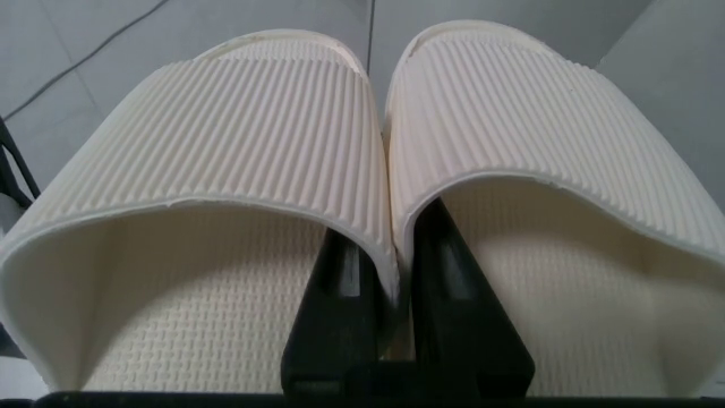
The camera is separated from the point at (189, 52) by 80.9 cm.
